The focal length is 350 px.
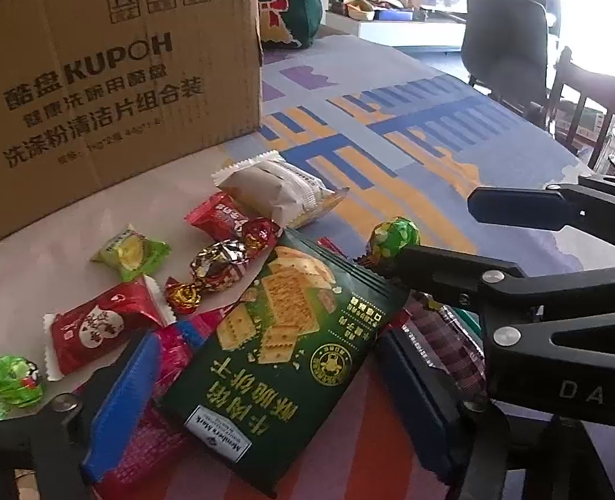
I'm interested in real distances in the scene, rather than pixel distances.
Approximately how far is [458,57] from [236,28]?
10.677 feet

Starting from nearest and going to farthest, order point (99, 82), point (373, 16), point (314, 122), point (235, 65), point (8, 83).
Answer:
point (8, 83) < point (99, 82) < point (235, 65) < point (314, 122) < point (373, 16)

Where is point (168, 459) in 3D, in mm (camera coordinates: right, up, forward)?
(-47, -75, 101)

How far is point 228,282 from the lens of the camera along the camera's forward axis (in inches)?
6.19

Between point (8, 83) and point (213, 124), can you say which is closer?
point (8, 83)

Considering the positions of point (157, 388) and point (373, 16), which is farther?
point (373, 16)

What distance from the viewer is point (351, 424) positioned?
0.124m

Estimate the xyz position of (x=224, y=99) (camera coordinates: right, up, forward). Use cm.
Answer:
(-5.4, 10.2, 21.6)

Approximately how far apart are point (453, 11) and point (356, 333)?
372.8 cm

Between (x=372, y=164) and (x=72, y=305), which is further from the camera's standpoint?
(x=372, y=164)

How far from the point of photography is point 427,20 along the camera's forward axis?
7.266 feet

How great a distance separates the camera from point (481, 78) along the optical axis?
1206 mm

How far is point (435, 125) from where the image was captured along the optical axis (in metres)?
0.280

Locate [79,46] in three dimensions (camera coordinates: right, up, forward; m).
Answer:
(-0.118, 0.109, 0.133)

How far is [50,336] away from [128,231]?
2.72 inches

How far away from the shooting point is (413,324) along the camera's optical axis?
14.6cm

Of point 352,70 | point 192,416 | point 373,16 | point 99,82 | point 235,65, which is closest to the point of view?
point 192,416

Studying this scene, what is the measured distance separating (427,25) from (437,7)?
0.667 meters

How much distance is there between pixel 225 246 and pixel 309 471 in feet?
0.331

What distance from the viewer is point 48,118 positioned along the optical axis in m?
0.148

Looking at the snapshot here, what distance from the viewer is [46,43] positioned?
0.391 ft

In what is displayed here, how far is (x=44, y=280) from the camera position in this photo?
156 millimetres

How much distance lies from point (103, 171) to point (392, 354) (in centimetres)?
20.3
